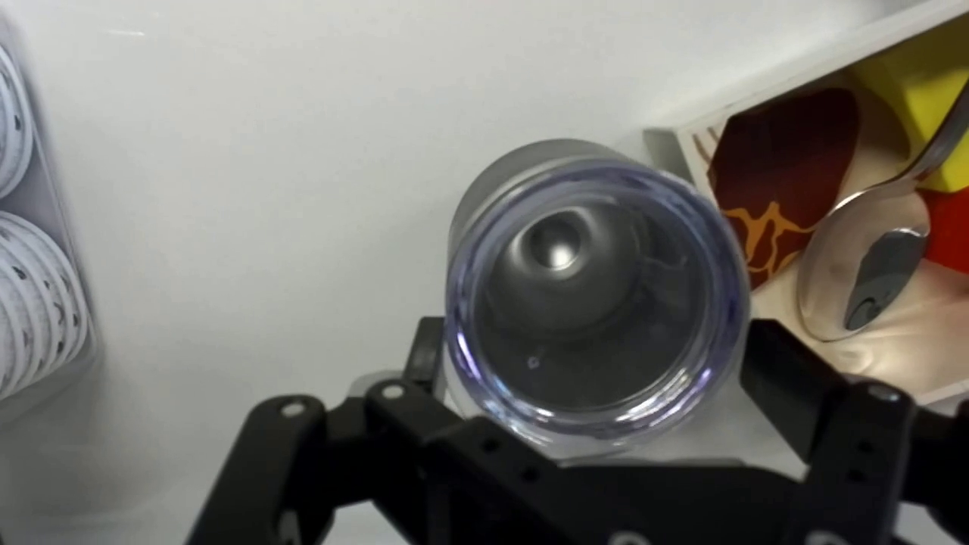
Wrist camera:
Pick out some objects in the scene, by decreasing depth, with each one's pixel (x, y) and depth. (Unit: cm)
clear plastic container: [36, 199]; 27.5 cm
metal spoon: [858, 259]; 23.4 cm
white tray: [919, 345]; 23.1 cm
yellow block: [920, 77]; 20.3 cm

